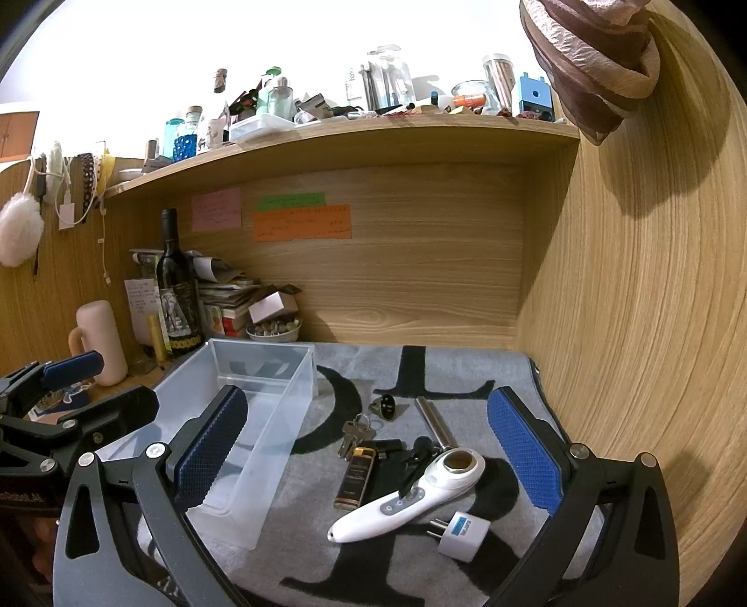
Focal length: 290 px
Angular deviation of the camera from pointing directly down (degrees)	73
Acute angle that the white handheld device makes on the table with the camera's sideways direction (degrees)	24
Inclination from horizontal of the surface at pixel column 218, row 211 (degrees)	90
